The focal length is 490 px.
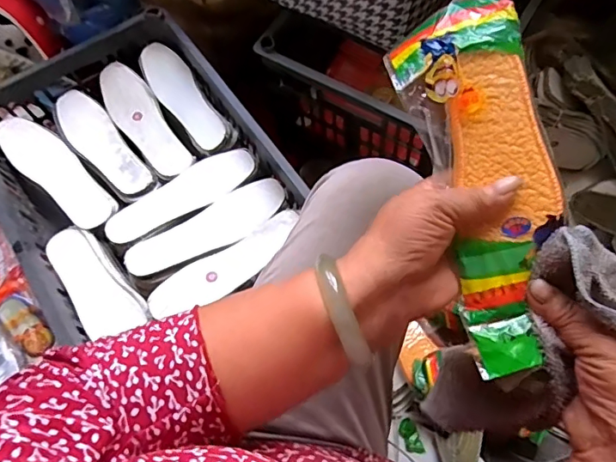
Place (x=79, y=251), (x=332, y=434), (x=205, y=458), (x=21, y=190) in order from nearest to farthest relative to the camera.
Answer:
(x=205, y=458)
(x=332, y=434)
(x=79, y=251)
(x=21, y=190)

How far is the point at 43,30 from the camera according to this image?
0.96 metres

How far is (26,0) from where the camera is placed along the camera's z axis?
961 mm

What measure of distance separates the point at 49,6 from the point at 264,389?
90.5 cm

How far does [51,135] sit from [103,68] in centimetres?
13.3

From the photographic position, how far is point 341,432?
407 mm

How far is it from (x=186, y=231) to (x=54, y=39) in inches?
22.68

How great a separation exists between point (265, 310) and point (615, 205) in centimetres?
75.3

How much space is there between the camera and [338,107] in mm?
783

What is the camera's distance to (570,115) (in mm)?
773

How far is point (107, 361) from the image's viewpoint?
30.0cm

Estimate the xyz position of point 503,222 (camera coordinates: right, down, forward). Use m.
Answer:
(0.126, -0.005, 0.308)

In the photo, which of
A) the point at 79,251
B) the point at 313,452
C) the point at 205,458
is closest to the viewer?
the point at 205,458

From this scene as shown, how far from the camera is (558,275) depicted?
289 mm

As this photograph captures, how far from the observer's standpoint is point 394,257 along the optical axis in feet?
0.94

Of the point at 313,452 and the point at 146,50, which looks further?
the point at 146,50

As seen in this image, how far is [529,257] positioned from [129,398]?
0.835ft

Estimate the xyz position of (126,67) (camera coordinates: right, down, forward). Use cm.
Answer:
(-29.1, -26.4, 80.8)

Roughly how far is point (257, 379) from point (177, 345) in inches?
2.09

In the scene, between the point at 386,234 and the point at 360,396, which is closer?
the point at 386,234

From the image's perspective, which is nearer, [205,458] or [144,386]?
[205,458]

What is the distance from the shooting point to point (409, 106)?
0.32m

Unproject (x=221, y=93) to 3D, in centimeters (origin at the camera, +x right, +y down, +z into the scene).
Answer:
(-12.7, -20.3, 73.1)
